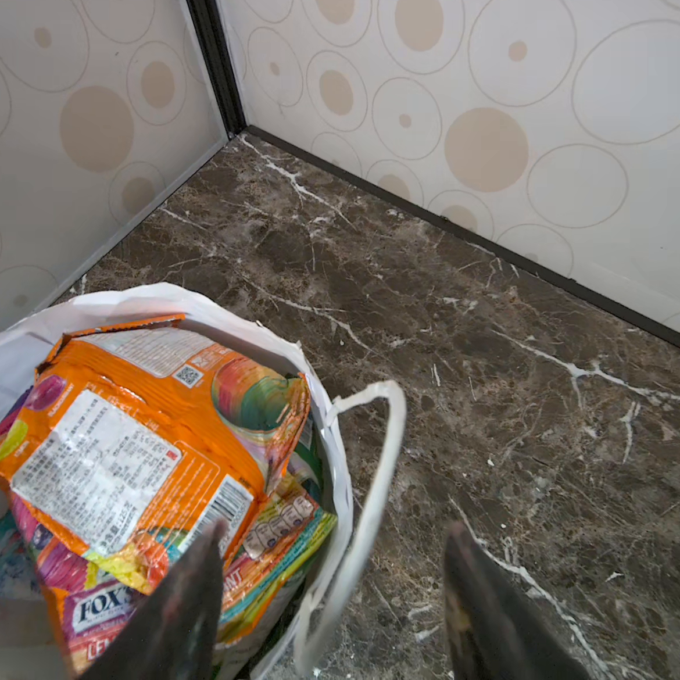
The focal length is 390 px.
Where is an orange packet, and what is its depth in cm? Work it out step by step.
Pixel: (148, 441)
Opposite edges: (36, 373), (259, 508)
Span in the image = √((259 - 36)² + (508 - 373)²) = 261 px
Real span ≈ 12.8 cm
Depth = focal length × real span / span in the image = 390 × 12.8 / 261 = 19.1 cm
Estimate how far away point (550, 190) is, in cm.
47.3
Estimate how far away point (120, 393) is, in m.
0.192
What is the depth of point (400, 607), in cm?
36.1
